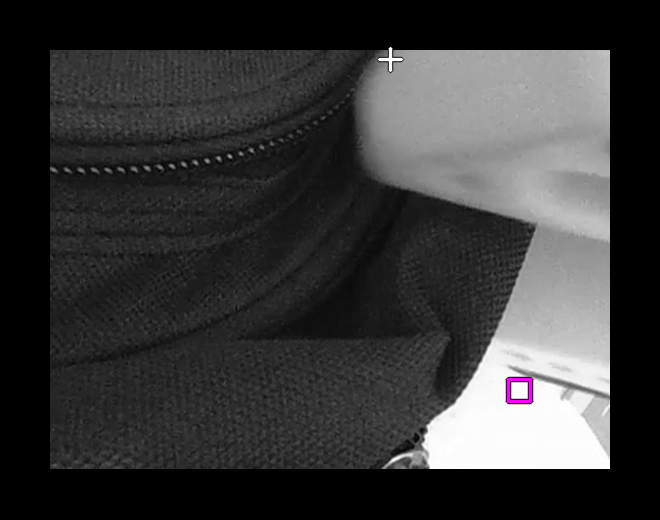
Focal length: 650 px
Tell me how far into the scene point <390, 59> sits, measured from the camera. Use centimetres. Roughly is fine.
8 cm
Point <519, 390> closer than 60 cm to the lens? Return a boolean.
true
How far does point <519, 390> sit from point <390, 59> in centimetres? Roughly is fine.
22 cm
